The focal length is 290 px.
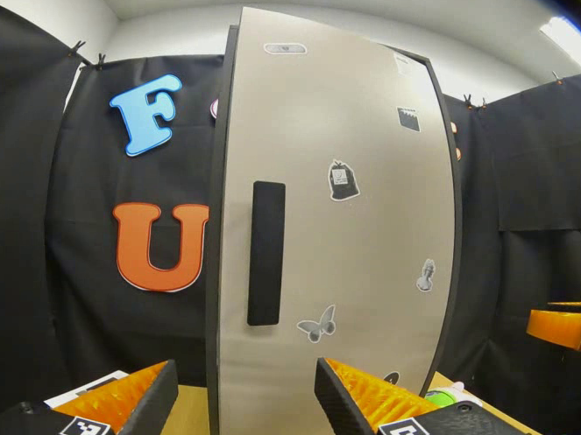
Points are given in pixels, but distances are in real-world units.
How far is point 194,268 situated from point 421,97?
0.709m

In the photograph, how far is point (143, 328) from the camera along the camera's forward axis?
670 mm

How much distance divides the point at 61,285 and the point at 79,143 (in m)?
0.534

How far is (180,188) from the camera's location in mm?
767

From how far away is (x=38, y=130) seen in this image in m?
0.556

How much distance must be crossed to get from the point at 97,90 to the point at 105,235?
616 mm

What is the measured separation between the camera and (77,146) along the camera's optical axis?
2.282ft

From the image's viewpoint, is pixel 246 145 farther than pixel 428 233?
No

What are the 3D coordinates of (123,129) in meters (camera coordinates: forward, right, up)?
(0.757, -0.529, 0.342)

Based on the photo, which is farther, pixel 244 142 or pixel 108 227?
pixel 108 227

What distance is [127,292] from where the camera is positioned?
0.679 meters

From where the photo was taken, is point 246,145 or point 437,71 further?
point 437,71

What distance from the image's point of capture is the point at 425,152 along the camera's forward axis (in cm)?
38.9

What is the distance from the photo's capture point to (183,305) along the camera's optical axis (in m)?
0.703

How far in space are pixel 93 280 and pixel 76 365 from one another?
1.206 feet

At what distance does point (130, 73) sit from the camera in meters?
0.781

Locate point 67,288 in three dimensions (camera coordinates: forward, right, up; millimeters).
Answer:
(638, -682, -236)
